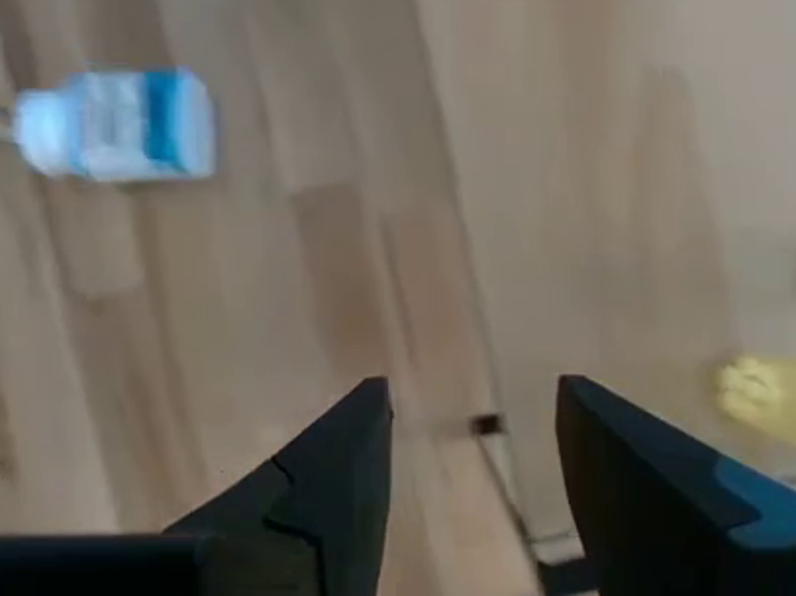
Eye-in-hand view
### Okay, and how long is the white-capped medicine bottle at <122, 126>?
9.8 cm

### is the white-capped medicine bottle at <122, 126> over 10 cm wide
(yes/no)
no

